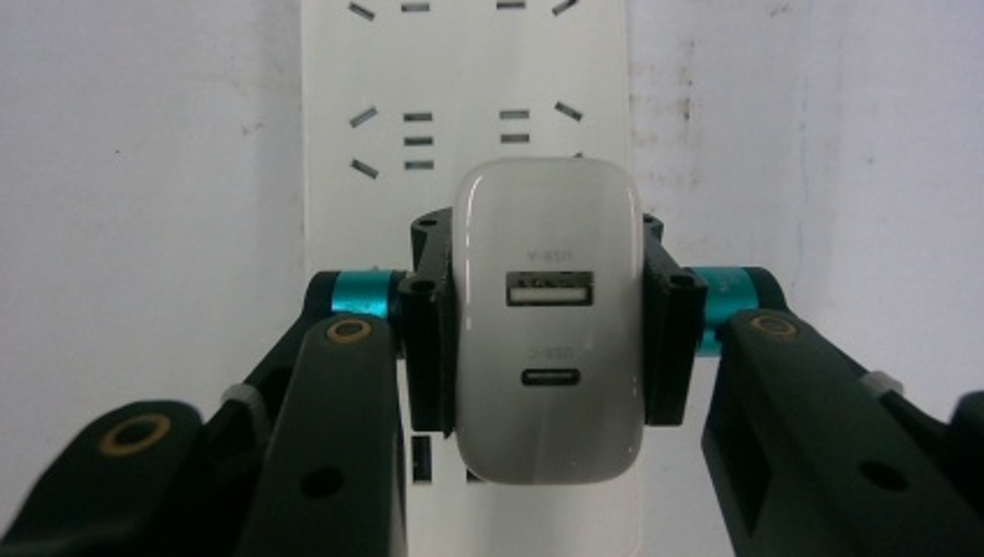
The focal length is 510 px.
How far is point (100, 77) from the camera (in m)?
0.160
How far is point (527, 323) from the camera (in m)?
0.092
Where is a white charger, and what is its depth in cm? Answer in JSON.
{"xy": [548, 214], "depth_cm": 9.3}
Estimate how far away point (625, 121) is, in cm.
13.2
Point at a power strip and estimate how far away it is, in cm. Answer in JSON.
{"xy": [453, 84], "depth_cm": 13.1}
